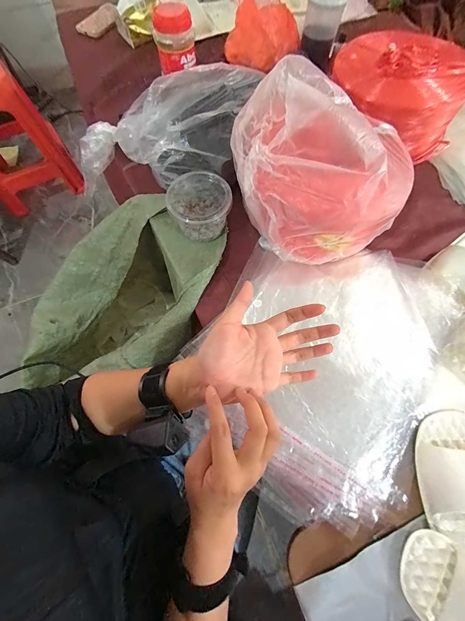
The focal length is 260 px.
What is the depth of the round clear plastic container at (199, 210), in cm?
50.7
